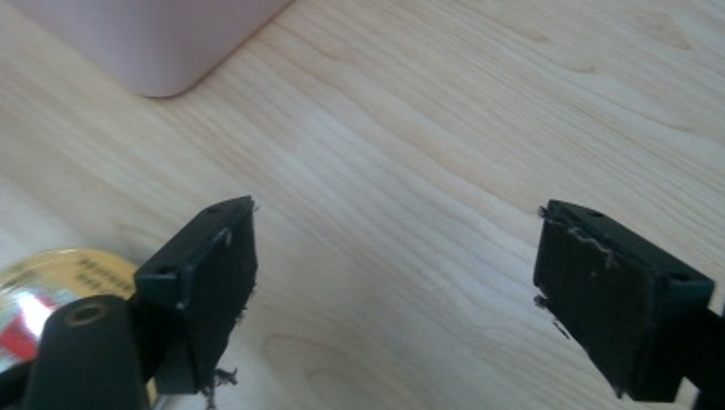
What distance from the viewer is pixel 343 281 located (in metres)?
0.168

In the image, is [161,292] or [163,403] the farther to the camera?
[163,403]

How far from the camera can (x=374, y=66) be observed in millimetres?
209

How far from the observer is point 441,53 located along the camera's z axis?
220mm

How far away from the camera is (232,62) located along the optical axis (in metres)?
0.196

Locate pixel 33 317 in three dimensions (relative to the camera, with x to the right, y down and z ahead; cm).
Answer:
(-10.6, 3.6, 12.5)

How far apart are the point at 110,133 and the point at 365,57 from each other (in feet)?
0.421

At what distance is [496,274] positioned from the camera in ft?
0.593

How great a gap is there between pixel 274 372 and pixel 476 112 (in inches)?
6.25

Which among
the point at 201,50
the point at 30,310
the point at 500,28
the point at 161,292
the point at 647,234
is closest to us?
the point at 161,292

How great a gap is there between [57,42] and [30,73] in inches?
0.78

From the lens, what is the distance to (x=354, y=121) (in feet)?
0.643

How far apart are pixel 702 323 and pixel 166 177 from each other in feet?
0.588

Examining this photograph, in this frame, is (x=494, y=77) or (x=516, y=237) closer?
(x=516, y=237)

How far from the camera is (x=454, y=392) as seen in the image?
16.0 cm

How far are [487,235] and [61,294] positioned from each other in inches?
6.65

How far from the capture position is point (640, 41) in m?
0.250

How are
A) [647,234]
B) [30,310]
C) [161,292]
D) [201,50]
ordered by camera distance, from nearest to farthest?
[161,292] < [30,310] < [201,50] < [647,234]

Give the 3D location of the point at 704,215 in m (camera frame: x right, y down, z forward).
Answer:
(0.181, 0.006, 0.211)

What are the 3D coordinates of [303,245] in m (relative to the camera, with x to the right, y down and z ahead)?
(-0.026, 0.017, 0.171)

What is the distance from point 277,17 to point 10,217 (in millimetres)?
153

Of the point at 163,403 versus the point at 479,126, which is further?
the point at 479,126

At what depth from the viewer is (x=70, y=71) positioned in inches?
7.12
